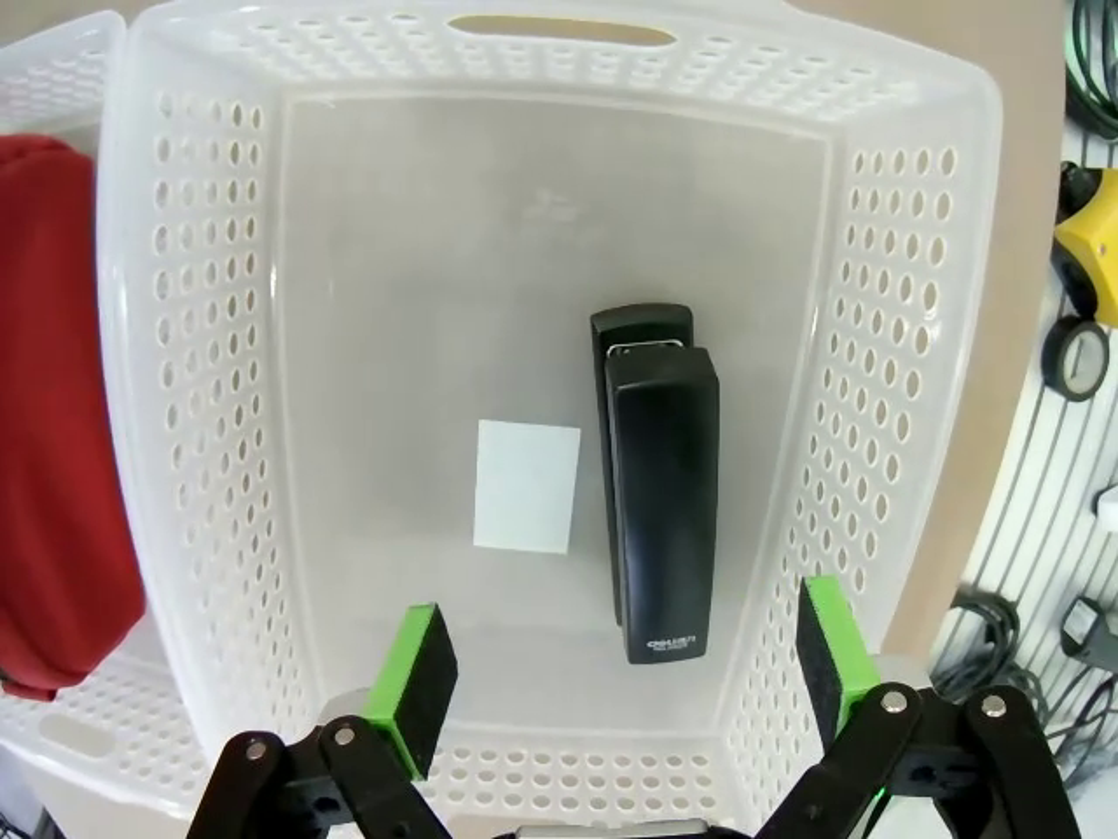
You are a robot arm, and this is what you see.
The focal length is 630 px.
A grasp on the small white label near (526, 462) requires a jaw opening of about 0.03 m.
